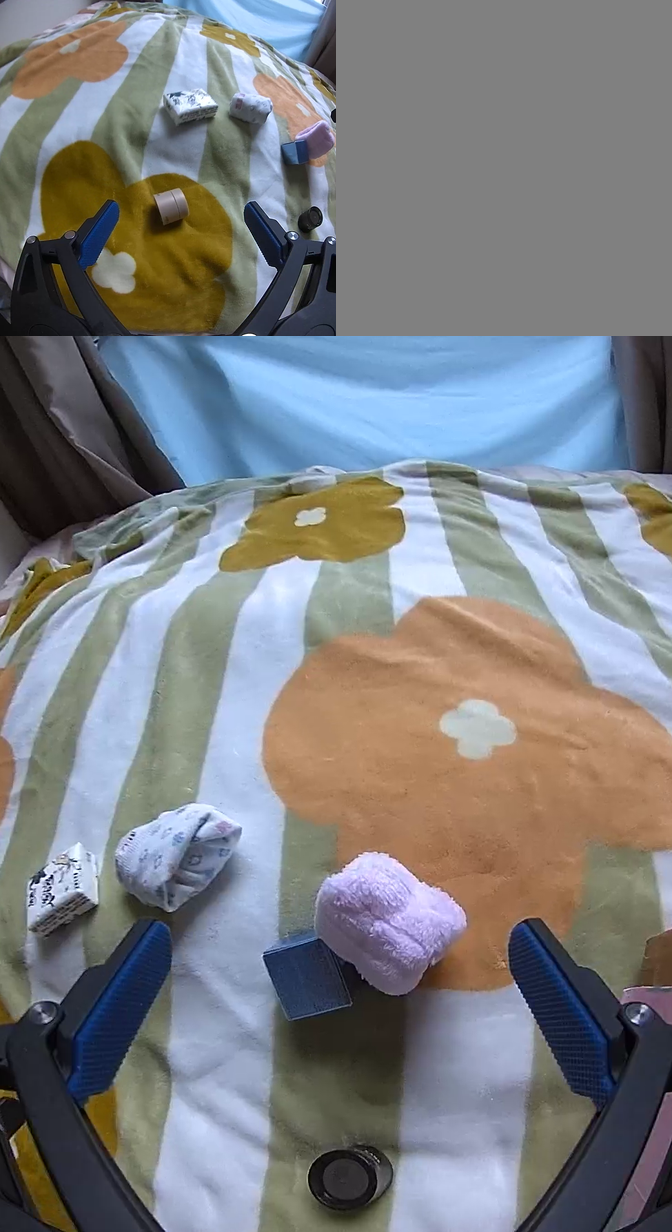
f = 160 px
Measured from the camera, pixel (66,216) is 14.8 centimetres away.
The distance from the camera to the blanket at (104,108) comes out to 19.5 centimetres.
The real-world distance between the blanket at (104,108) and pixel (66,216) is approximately 14.5 centimetres.
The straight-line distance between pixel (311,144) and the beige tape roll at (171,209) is 24.6 centimetres.
